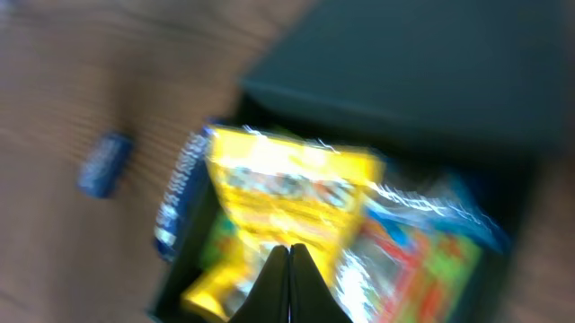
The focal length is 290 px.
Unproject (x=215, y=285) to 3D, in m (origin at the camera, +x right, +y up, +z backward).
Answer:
(-0.051, -0.093, -0.213)

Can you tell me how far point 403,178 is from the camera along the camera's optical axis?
20.8 cm

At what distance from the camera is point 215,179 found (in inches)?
8.92

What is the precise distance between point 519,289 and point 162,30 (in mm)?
460

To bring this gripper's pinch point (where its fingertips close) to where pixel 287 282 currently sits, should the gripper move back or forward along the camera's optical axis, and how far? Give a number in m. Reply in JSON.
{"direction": "back", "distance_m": 0.024}

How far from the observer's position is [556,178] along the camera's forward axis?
20.2 cm

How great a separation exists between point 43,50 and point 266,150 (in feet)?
1.726

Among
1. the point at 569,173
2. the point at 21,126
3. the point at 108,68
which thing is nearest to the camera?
the point at 569,173

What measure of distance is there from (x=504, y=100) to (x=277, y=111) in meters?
0.147

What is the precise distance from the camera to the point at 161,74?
37.0 cm

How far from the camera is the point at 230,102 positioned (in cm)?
32.0

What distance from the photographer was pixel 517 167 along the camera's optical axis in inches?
6.48

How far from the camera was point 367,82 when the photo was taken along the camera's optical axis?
0.196 meters

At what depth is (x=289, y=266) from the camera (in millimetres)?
77

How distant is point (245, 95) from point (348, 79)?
0.078 m

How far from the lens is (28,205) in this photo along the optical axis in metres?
0.409

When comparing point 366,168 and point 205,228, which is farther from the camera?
point 205,228

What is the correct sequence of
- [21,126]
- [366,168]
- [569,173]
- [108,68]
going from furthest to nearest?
[21,126], [108,68], [569,173], [366,168]

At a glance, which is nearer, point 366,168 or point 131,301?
point 366,168

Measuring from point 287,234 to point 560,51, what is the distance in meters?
0.208

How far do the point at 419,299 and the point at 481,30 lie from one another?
196 mm

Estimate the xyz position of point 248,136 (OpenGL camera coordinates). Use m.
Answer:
(-0.025, 0.016, -0.198)

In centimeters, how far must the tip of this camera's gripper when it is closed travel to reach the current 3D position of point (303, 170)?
9.7

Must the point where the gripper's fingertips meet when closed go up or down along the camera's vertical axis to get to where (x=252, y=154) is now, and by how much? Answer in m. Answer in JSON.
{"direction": "up", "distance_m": 0.038}

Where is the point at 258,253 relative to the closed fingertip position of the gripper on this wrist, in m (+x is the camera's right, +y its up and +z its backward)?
(-0.019, -0.032, -0.115)

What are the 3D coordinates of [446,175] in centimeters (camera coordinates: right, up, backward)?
(11.1, -1.1, -19.9)

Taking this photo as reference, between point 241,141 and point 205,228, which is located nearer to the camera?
point 241,141
